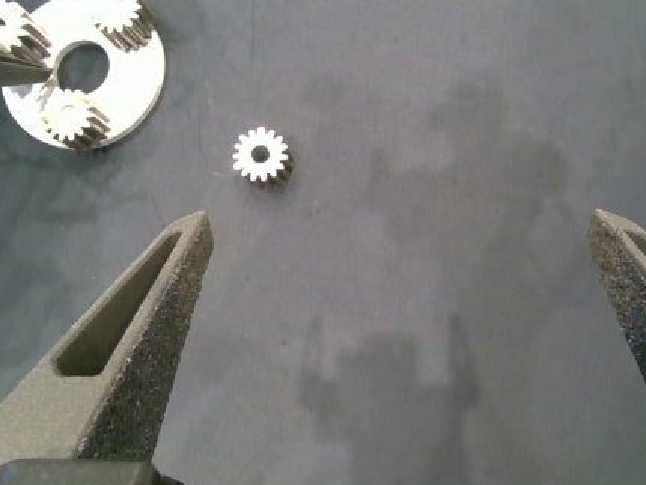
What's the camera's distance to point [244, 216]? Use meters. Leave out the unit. 0.397
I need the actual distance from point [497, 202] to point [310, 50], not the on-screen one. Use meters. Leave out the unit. 0.199
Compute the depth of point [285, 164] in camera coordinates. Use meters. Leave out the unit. 0.385
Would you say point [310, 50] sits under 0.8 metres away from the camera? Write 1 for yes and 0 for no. 1
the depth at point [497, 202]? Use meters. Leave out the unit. 0.376
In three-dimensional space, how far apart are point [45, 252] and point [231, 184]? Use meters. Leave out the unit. 0.161
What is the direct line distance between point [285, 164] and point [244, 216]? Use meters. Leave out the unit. 0.053
